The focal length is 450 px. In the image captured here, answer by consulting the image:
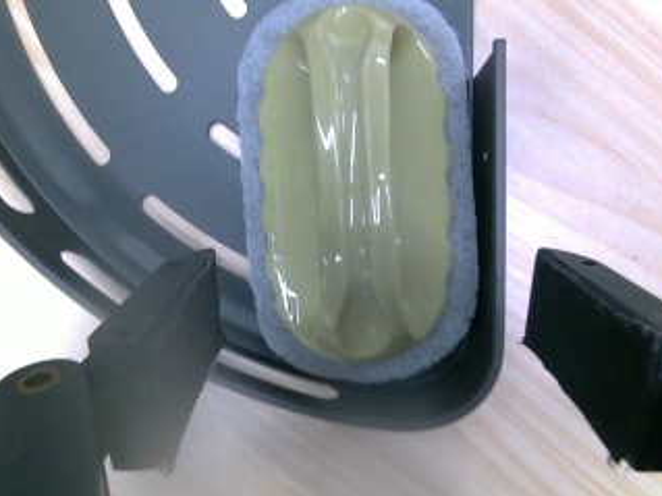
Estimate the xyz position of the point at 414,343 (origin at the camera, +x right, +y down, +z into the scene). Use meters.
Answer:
(0.027, 0.031, 0.144)

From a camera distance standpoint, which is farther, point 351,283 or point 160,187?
point 160,187

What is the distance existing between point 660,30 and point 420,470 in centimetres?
19.6

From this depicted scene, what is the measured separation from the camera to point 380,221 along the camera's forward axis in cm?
12.9

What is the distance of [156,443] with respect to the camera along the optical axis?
0.231ft

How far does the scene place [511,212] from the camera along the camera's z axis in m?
0.177

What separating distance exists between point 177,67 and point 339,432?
163mm

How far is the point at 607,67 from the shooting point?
0.171m

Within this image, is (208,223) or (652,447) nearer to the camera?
(652,447)

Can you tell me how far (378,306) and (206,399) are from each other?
0.317ft

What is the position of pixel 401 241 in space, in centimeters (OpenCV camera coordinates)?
(2.2, -0.2, 13.8)

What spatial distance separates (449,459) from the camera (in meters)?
0.185

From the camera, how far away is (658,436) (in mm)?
70

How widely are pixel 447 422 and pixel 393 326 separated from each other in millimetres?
36

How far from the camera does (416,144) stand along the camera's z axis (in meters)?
0.137

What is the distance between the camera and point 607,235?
17.5cm

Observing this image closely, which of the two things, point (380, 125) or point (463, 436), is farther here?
point (463, 436)
